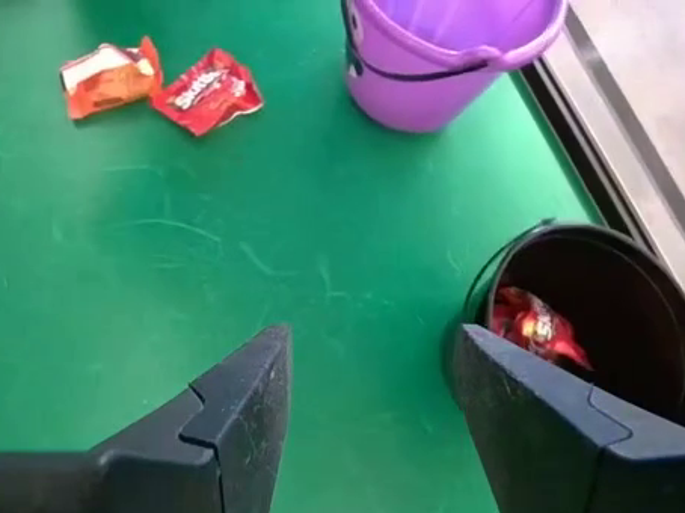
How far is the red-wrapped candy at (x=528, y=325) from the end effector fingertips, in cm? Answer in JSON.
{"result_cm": 26.2}
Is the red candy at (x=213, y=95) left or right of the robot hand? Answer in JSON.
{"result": "left"}
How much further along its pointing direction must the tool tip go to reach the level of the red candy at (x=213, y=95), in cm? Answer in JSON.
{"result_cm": 33.7}
